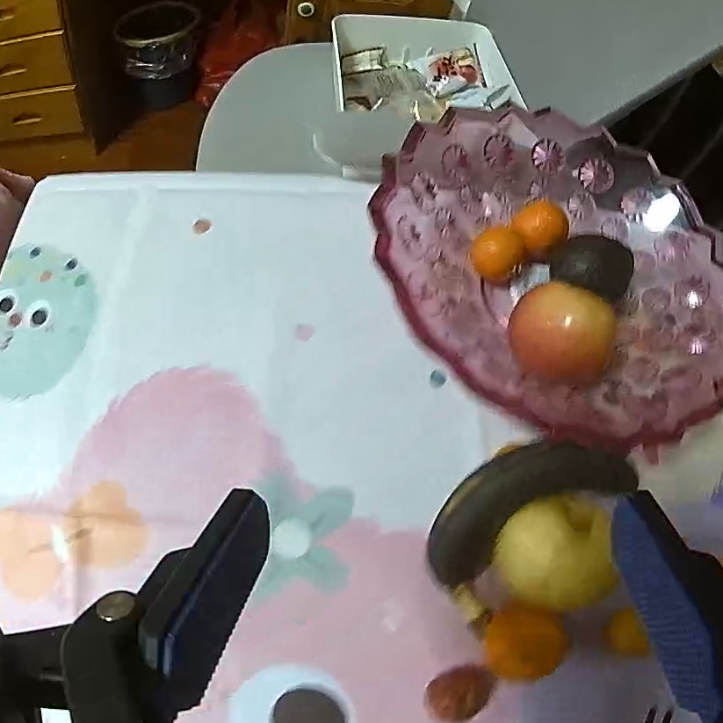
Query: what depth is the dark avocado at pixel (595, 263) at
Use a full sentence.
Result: In camera coordinates, the dark avocado at pixel (595, 263) has a depth of 0.352 metres.
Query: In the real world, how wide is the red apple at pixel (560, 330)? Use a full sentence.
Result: The width across the red apple at pixel (560, 330) works out to 0.065 metres.
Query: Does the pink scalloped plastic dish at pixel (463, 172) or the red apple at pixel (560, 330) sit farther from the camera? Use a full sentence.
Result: Ranking the pink scalloped plastic dish at pixel (463, 172) and the red apple at pixel (560, 330) by depth, the farther comes out as the pink scalloped plastic dish.
